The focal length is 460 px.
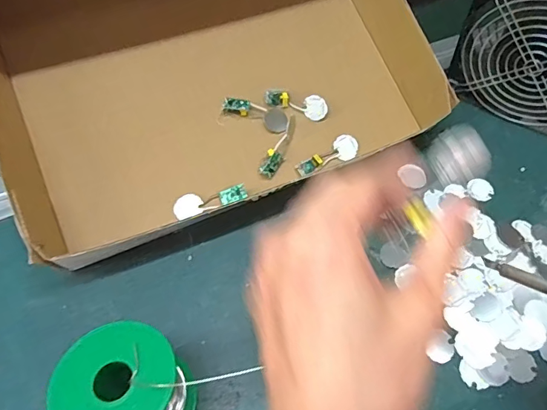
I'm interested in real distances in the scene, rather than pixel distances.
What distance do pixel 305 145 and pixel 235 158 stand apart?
0.07 metres

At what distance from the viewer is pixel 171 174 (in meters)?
0.42

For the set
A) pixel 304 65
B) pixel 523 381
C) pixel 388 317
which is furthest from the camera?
pixel 304 65

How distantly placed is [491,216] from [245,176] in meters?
0.23

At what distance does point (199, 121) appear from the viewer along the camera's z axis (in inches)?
17.11

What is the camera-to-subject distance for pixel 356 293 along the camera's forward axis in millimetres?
160

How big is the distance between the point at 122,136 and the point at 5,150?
8.7 centimetres

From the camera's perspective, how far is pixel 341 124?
1.464ft

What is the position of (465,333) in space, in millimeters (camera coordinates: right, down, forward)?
(151, 100, 348)

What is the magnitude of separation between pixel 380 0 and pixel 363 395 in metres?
0.42

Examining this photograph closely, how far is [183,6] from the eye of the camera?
514mm

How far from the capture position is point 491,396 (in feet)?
1.07

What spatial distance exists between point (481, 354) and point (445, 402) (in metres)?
0.05

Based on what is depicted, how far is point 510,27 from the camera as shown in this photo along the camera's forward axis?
1.248 ft

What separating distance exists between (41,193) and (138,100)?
0.365 feet

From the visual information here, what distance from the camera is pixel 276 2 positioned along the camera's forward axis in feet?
1.71

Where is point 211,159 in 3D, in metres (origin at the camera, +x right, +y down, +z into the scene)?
(-0.055, -0.043, 0.430)

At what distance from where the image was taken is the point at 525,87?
41.4 centimetres

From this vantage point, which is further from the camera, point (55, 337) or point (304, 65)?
point (304, 65)

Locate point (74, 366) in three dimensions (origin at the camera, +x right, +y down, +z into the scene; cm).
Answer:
(-11.2, 9.2, 28.4)

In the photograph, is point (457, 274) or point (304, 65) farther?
point (304, 65)

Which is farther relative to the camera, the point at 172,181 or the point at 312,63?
the point at 312,63

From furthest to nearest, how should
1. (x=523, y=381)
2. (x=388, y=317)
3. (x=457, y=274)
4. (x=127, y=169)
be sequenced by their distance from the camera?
(x=127, y=169), (x=457, y=274), (x=523, y=381), (x=388, y=317)
